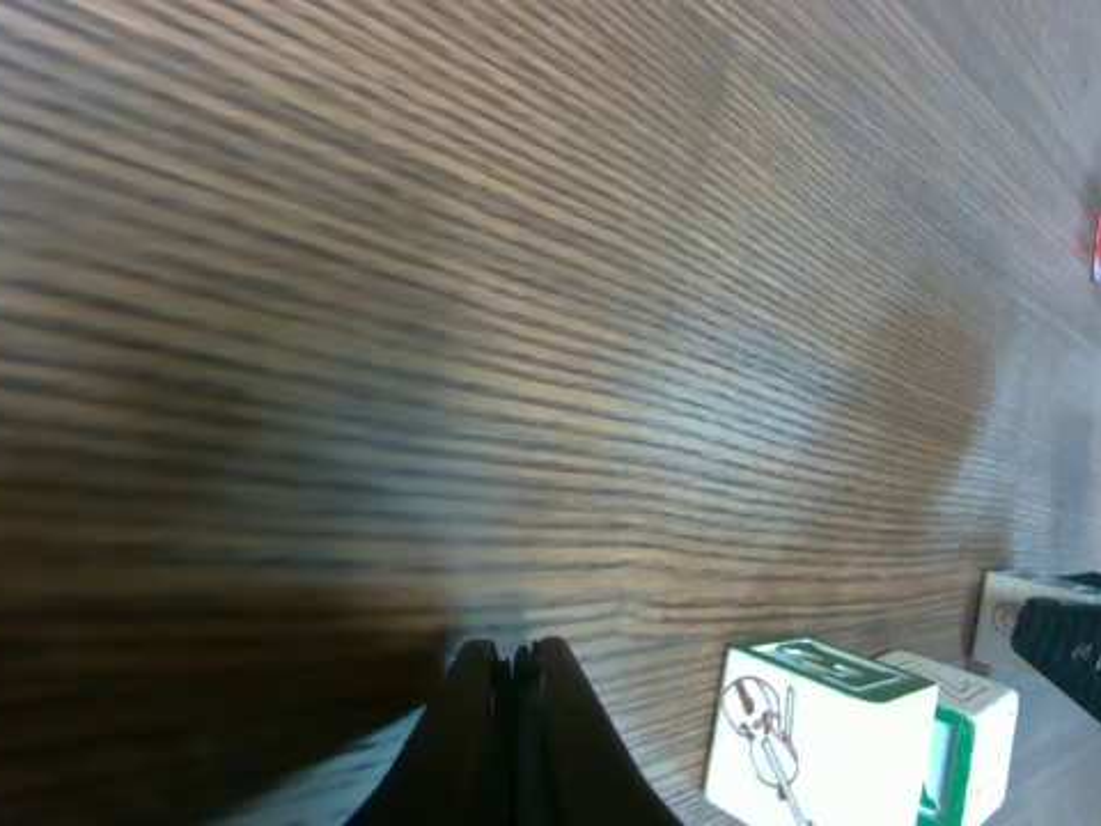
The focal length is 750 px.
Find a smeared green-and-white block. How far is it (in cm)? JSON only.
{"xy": [822, 730], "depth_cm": 12.8}
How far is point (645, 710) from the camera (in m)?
0.129
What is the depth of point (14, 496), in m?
0.065
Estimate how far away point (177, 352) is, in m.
0.073
